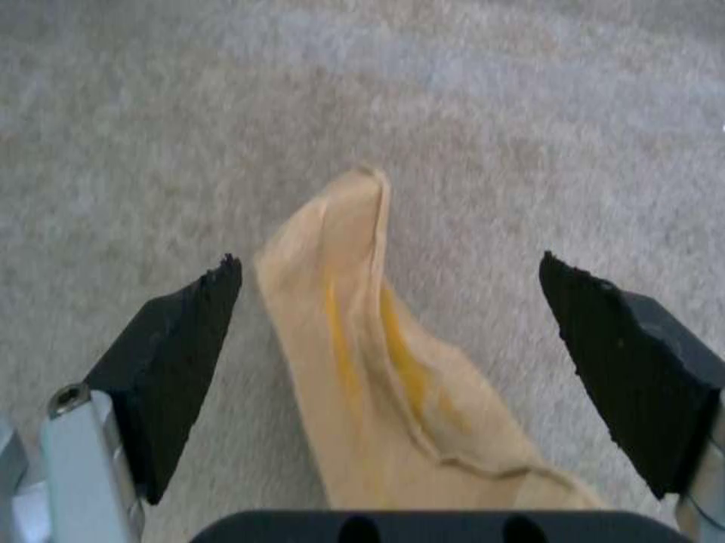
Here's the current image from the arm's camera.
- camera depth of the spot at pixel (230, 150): 26 centimetres.
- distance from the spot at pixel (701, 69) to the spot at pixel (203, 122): 47 centimetres.
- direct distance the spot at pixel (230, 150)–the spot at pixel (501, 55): 24 centimetres.
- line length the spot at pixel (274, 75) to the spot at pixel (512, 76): 20 centimetres.
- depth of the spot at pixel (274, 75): 28 centimetres.
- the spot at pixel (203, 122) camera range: 26 centimetres.
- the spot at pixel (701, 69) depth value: 36 centimetres.
